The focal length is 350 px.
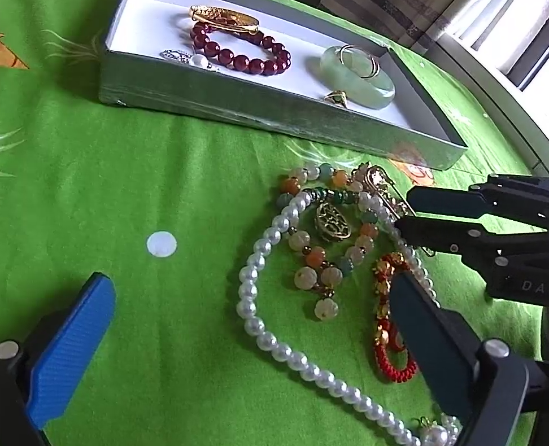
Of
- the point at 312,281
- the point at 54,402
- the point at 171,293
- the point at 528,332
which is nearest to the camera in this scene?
the point at 54,402

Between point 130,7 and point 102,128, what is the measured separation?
14.7cm

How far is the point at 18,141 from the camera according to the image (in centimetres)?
12.6

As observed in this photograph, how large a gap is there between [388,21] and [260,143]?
834 millimetres

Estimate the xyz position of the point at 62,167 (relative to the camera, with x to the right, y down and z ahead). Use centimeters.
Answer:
(-9.3, -2.2, 13.1)

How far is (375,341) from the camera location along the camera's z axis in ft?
0.497

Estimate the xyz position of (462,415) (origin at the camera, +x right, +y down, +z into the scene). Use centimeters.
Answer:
(4.6, 4.8, 6.7)

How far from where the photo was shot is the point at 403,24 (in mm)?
767

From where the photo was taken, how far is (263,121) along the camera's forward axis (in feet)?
0.641

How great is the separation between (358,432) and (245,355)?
6.0 centimetres

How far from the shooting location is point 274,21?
299 mm

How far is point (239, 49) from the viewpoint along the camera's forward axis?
250 millimetres

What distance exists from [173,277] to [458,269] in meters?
0.189

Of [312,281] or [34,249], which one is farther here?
[312,281]

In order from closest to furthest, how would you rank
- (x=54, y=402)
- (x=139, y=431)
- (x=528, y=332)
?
(x=54, y=402) → (x=139, y=431) → (x=528, y=332)

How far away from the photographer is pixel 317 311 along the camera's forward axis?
149 millimetres

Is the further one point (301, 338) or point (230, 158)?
point (230, 158)

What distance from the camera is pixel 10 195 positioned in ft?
0.369

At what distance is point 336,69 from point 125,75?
0.612 ft

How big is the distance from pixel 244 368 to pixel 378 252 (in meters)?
0.103

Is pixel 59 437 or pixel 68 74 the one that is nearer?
pixel 59 437

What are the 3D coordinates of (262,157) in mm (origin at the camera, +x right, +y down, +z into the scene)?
(-7, -37, 192)

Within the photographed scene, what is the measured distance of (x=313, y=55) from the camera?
30.9 cm
